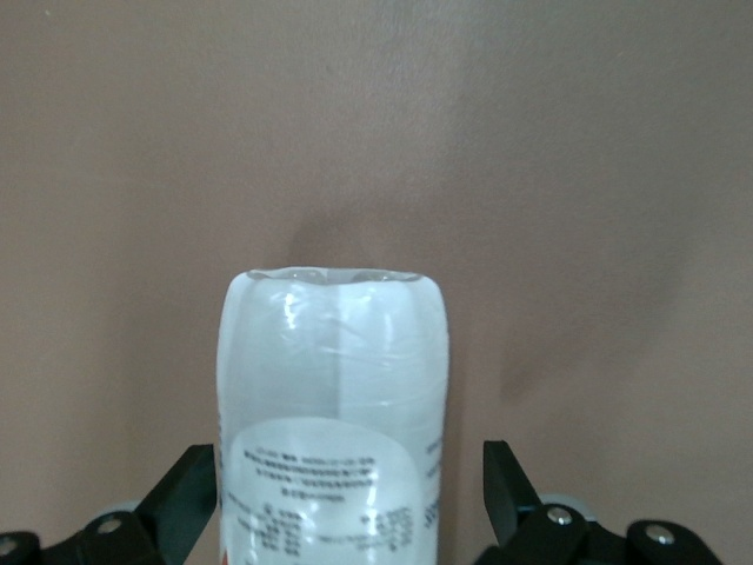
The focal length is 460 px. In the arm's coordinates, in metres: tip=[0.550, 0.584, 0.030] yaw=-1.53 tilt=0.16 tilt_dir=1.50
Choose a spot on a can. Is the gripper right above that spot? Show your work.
Can: pixel (334, 365)
Where the gripper would land: (349, 450)
Error right in the image ≈ 0.003 m
Error up in the image ≈ 0.040 m
Image right, in the arm's axes = (cos(yaw), sin(yaw)) = (cos(-1.53), sin(-1.53)) = (0.041, -0.999)
Image up, in the arm's axes = (-sin(yaw), cos(yaw)) = (0.999, 0.041)
Move = error right · image right + error up · image up = 0.003 · (0.041, -0.999) + 0.040 · (0.999, 0.041) = (0.040, -0.001) m
Target = tip + move = (0.550, 0.584) + (0.040, -0.001) = (0.590, 0.583) m
Distance to move = √(0.040² + (-0.001)²) = 0.040 m
Lined up (within 0.02 m)? 0.040 ≥ 0.02, so no
